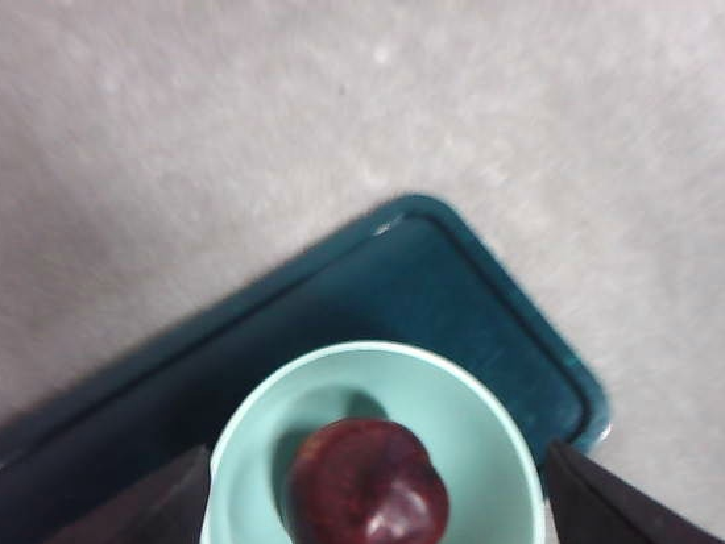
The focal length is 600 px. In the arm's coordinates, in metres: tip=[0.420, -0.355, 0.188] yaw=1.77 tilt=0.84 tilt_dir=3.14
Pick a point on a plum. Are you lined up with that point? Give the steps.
Plum: at (367, 501)
Where the gripper would land if lowered vertically: (321, 524)
Error right in the picture ~ 0.015 m
Error up in the picture ~ 0.008 m
Picture right, in the arm's axes = (cos(yaw), sin(yaw)) = (cos(1.77), sin(1.77)) = (-0.198, 0.980)
Picture up, in the arm's axes = (-sin(yaw), cos(yaw)) = (-0.980, -0.198)
Move = error right * picture right + error up * picture up = 0.015 * (-0.198, 0.980) + 0.008 * (-0.980, -0.198) = (-0.011, 0.013) m
Target = tip + move = (0.420, -0.355) + (-0.011, 0.013) = (0.409, -0.342) m
Length of the move = sqrt((-0.011)**2 + 0.013**2) = 0.017 m
Lined up (within 0.02 m)? 0.017 < 0.02, so yes
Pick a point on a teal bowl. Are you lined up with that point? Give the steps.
Teal bowl: at (502, 528)
Where the gripper would land if lowered vertically: (321, 524)
Error right in the picture ~ 0.072 m
Error up in the picture ~ 0.002 m
Picture right, in the arm's axes = (cos(yaw), sin(yaw)) = (cos(1.77), sin(1.77)) = (-0.198, 0.980)
Picture up, in the arm's axes = (-sin(yaw), cos(yaw)) = (-0.980, -0.198)
Move = error right * picture right + error up * picture up = 0.072 * (-0.198, 0.980) + 0.002 * (-0.980, -0.198) = (-0.016, 0.070) m
Target = tip + move = (0.420, -0.355) + (-0.016, 0.070) = (0.404, -0.285) m
Length of the move = sqrt((-0.016)**2 + 0.070**2) = 0.072 m
Lined up (within 0.02 m)? 0.072 >= 0.02, so no
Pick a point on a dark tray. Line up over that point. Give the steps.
Dark tray: at (450, 291)
Where the gripper would land if lowered vertically: (321, 524)
Error right in the picture ~ 0.067 m
Error up in the picture ~ 0.122 m
Picture right, in the arm's axes = (cos(yaw), sin(yaw)) = (cos(1.77), sin(1.77)) = (-0.198, 0.980)
Picture up, in the arm's axes = (-sin(yaw), cos(yaw)) = (-0.980, -0.198)
Move = error right * picture right + error up * picture up = 0.067 * (-0.198, 0.980) + 0.122 * (-0.980, -0.198) = (-0.133, 0.042) m
Target = tip + move = (0.420, -0.355) + (-0.133, 0.042) = (0.287, -0.313) m
Length of the move = sqrt((-0.133)**2 + 0.042**2) = 0.139 m
Already lined up (within 0.02 m)? 0.139 >= 0.02, so no
